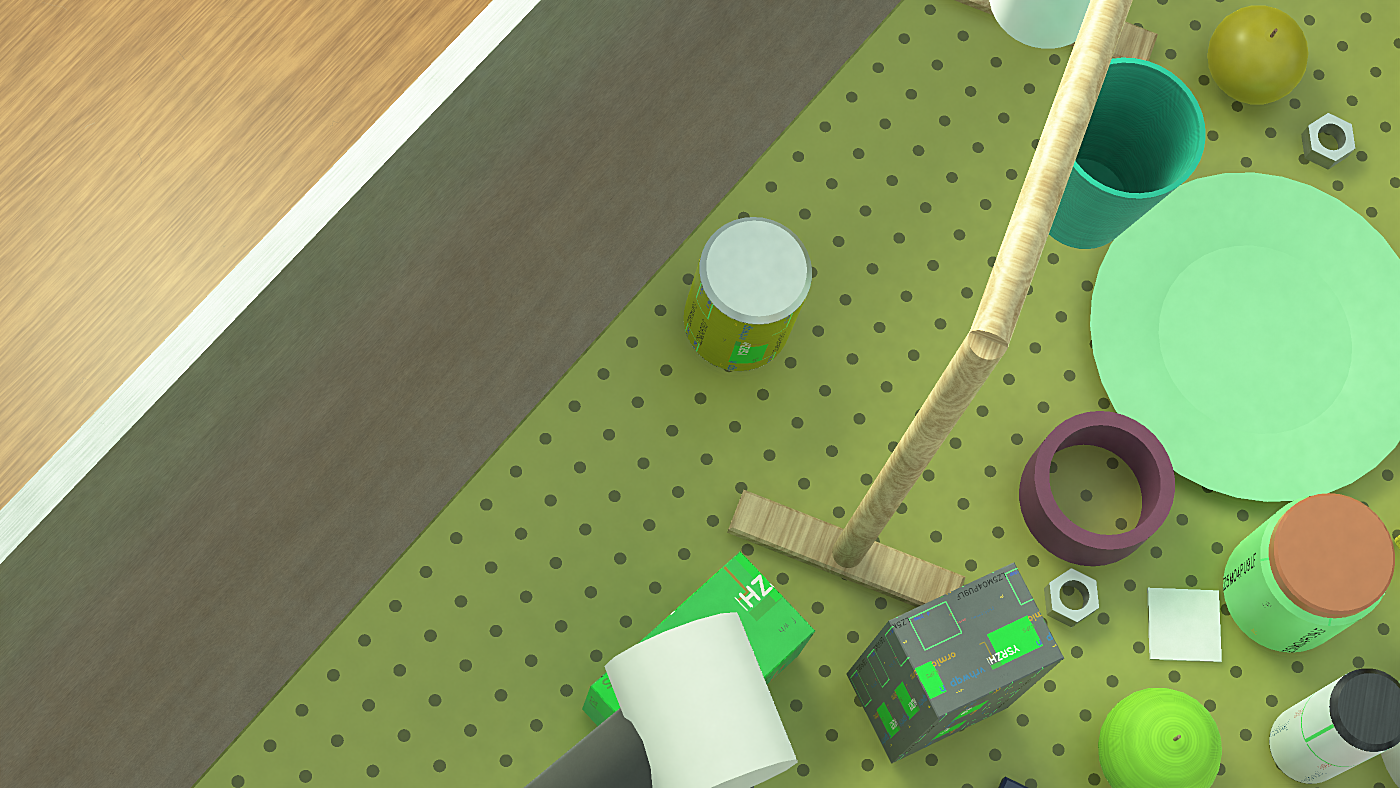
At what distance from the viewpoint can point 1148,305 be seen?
1947mm

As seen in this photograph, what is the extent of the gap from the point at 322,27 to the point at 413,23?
0.095 meters

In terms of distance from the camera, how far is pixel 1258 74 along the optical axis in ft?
6.415

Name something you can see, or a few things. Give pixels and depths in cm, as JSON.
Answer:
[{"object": "box", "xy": [953, 662], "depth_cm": 169.3}, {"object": "jar", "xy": [1309, 572], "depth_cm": 179.3}]

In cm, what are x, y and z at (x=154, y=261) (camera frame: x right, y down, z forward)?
(-55.5, -13.5, 283.8)

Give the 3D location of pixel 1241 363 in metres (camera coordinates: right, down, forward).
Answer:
(0.377, -0.021, 1.945)

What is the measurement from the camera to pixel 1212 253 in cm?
196.7

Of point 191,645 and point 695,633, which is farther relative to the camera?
point 191,645

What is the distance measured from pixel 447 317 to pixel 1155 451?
50.4 centimetres

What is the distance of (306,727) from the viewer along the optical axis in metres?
1.805

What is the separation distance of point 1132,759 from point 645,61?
1.910 ft

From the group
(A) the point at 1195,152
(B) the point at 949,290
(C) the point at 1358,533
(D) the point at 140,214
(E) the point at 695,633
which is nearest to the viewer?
(E) the point at 695,633

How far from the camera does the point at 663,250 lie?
8.396 feet

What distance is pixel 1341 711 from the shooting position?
68.63 inches

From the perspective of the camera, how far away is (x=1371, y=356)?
6.405 feet

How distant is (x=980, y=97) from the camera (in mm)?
1987

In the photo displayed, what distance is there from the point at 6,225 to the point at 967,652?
146.6cm

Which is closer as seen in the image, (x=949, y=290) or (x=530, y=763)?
(x=530, y=763)
